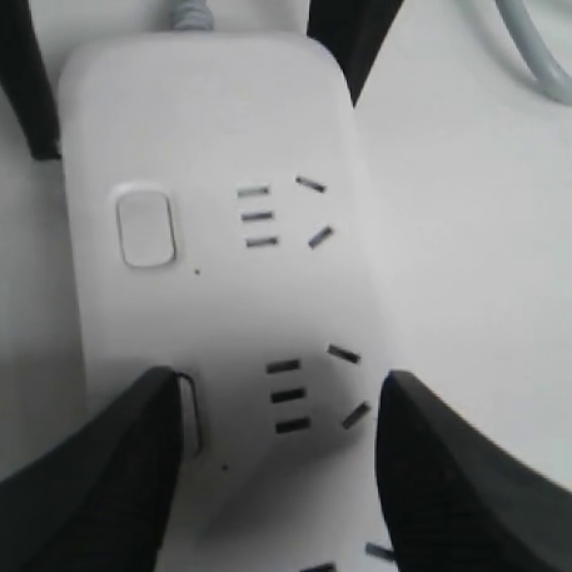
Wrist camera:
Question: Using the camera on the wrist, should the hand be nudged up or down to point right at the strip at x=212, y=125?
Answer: Up

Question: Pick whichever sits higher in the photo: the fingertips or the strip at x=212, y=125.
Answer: The strip at x=212, y=125

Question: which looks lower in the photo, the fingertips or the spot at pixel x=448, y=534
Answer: The spot at pixel x=448, y=534

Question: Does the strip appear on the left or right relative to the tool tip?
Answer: Left

